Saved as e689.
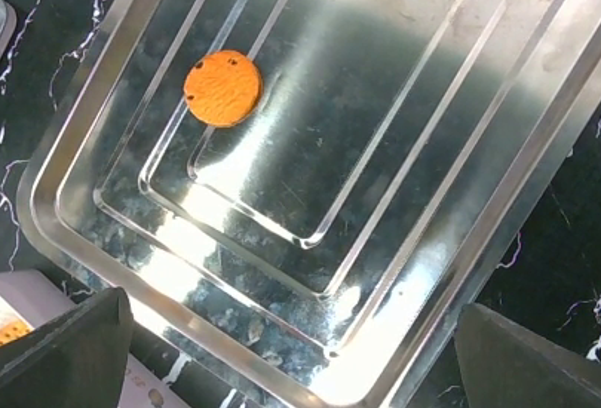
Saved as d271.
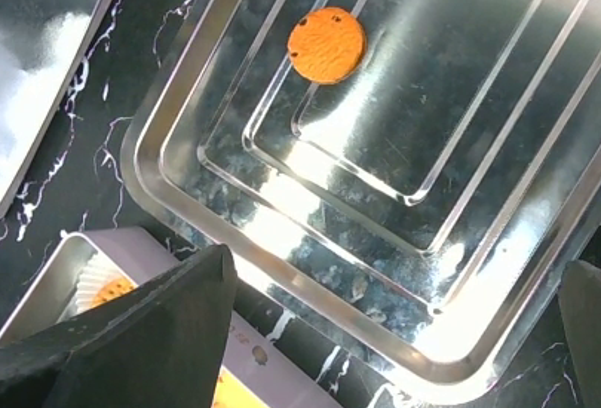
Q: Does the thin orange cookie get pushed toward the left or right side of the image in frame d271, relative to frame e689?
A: right
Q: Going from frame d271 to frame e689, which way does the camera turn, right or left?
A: right
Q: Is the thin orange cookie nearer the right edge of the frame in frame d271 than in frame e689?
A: yes
